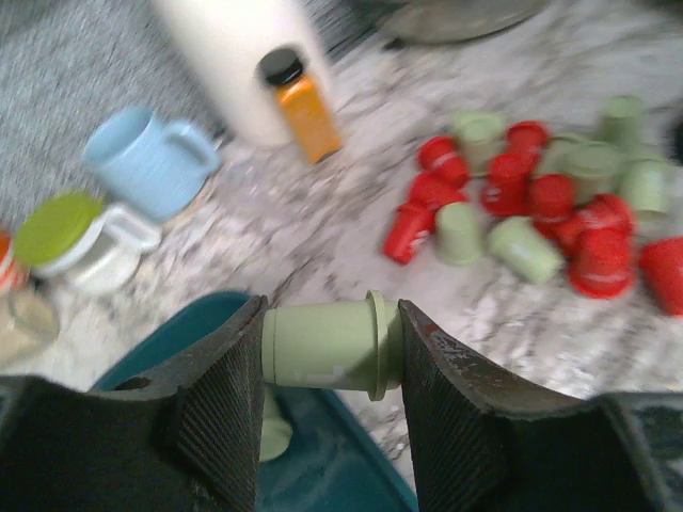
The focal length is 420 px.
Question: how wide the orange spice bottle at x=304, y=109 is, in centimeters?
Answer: ~3.7 cm.

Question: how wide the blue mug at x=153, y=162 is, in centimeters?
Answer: ~12.4 cm.

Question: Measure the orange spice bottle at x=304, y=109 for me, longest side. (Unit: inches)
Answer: ~4.2 in.

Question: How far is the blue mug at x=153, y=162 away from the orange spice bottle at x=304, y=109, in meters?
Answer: ~0.159 m.

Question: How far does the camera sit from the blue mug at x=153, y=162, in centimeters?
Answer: ~40.7 cm.

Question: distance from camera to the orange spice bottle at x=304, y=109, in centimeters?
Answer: ~38.2 cm.

